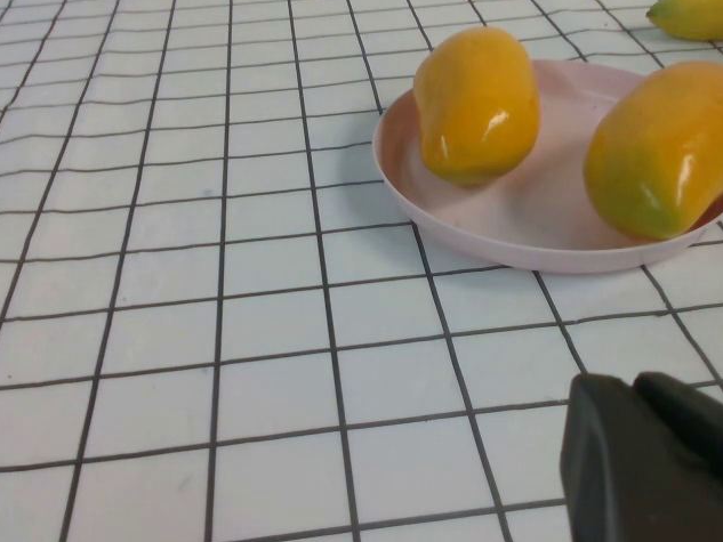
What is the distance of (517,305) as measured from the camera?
303 mm

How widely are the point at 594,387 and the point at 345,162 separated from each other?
0.305 metres

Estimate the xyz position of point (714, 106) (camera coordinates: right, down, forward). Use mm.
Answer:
(149, -70, 297)

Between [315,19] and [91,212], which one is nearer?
[91,212]

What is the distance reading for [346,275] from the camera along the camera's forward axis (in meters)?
0.324

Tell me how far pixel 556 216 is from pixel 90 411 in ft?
0.763

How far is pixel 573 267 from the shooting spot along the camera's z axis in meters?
0.303

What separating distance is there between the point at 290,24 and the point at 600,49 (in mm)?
233

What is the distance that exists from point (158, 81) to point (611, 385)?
1.464ft

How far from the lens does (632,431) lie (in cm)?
9.0

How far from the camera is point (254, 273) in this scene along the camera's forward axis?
32.8 centimetres

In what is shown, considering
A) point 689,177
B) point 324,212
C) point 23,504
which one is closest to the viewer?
point 23,504

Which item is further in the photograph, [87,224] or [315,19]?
[315,19]

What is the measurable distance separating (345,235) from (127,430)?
0.140 metres

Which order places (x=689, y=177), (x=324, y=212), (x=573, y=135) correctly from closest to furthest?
(x=689, y=177) < (x=324, y=212) < (x=573, y=135)

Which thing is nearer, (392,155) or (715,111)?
(715,111)

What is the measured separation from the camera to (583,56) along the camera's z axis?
47.8cm

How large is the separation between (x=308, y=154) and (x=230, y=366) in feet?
0.533

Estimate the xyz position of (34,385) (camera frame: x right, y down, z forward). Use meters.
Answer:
(-0.134, 0.047, 0.284)

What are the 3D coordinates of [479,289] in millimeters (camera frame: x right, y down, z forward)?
(53, 8, 312)

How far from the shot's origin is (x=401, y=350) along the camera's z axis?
0.287 m

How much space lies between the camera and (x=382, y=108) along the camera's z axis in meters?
0.440

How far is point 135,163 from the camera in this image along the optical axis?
1.335 feet
